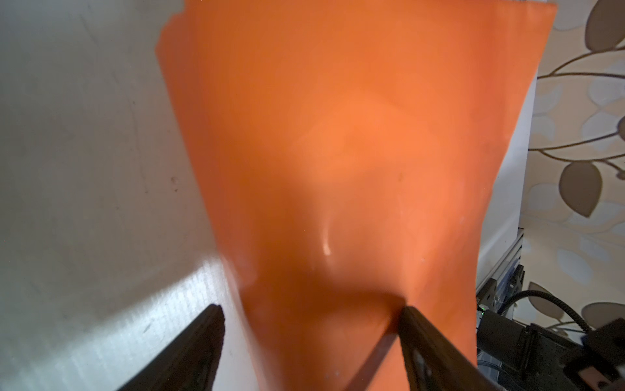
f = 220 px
1. Need the farther of the surface at (166, 142) and the surface at (153, 376) from the camera. Answer in a sentence.
The surface at (166, 142) lies farther out.
2. How far back from the lens is the surface at (569, 263)? Round it. Tell me briefly.
Estimated at 0.50 m.
3. how far is it the surface at (153, 376) to the surface at (344, 19)
Round it. Tell me briefly.
Best guess: 0.10 m.
4. I'd like the distance from the camera to the surface at (80, 338). Round it. Answer in a sentence.
The surface at (80, 338) sits about 0.09 m away.
5. Please report the distance between the lens and the surface at (344, 19). Round it. Tell me briefly.
Roughly 0.06 m from the viewpoint.
